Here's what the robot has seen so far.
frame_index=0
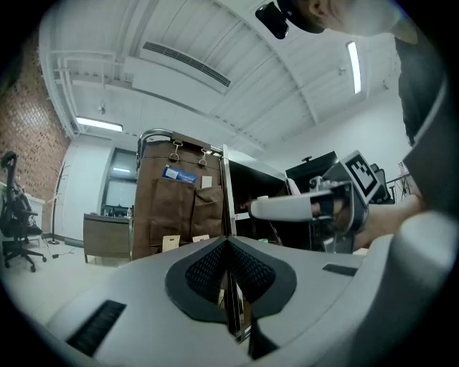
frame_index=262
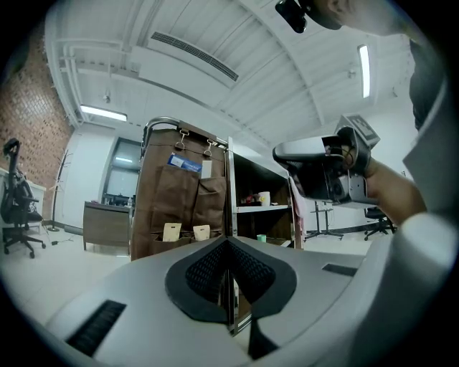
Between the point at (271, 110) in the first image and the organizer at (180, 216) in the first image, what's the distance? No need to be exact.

3.1 m.

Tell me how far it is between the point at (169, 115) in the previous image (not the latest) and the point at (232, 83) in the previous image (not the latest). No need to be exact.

1.5 m.

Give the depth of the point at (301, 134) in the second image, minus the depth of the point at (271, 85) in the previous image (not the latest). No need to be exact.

1.5 m.

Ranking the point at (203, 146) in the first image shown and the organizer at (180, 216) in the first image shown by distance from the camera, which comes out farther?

The point at (203, 146) in the first image shown.

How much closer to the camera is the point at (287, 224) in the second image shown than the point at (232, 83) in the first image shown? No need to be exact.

0.9 m.

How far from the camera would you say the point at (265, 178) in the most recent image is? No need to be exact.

0.8 m.

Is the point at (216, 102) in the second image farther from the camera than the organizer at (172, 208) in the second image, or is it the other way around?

The point at (216, 102) in the second image.

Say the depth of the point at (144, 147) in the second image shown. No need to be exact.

0.3 m.

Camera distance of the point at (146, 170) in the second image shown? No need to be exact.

0.3 m.

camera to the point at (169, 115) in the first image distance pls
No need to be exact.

2.1 m.

